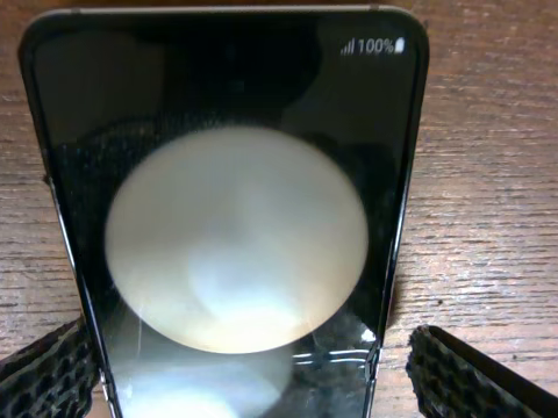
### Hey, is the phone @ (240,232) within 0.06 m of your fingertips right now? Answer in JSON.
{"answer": true}

